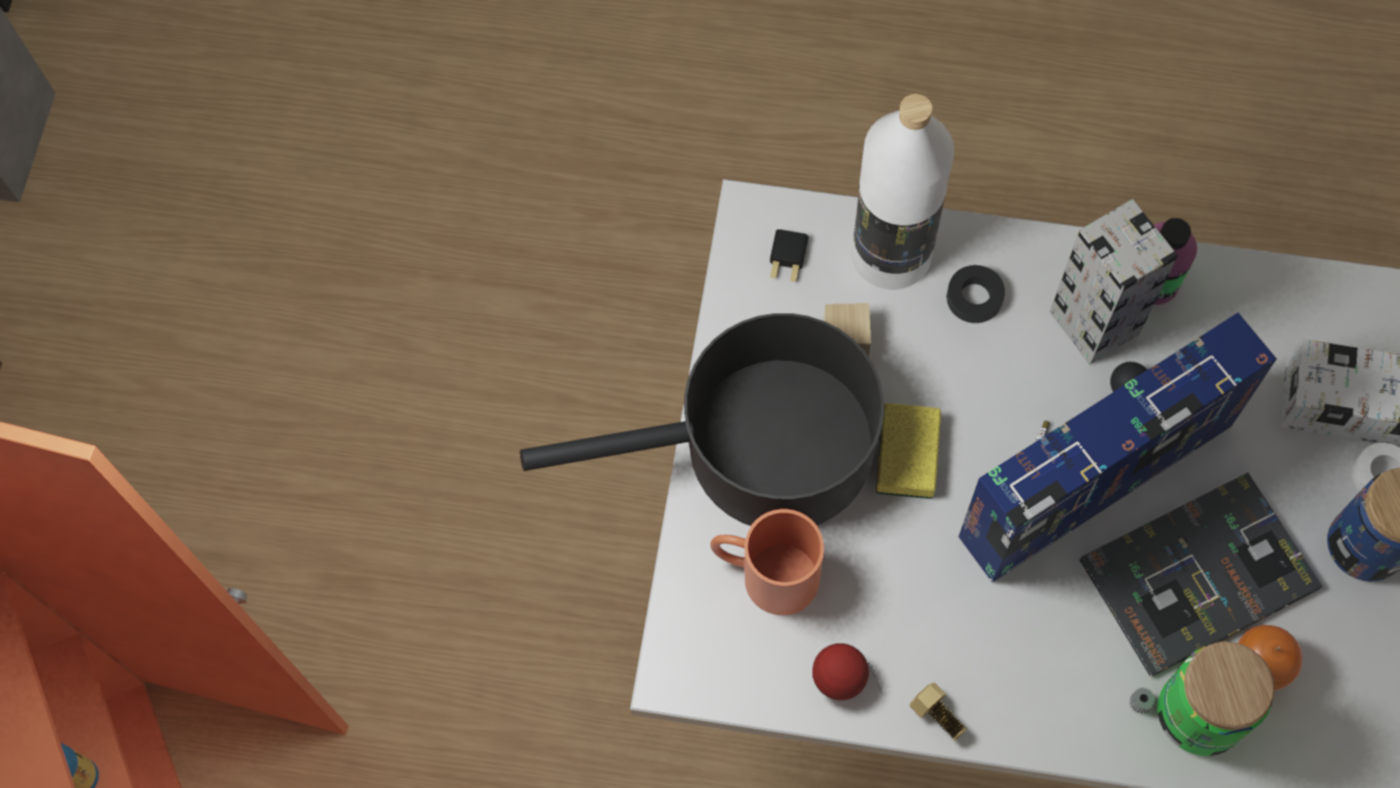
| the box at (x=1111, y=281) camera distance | 1.86 meters |
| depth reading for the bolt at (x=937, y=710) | 1.87 meters |
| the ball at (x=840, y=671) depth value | 1.85 meters |
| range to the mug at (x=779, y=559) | 1.95 meters |
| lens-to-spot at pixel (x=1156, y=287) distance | 1.91 meters |
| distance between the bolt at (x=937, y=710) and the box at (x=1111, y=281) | 0.45 meters |
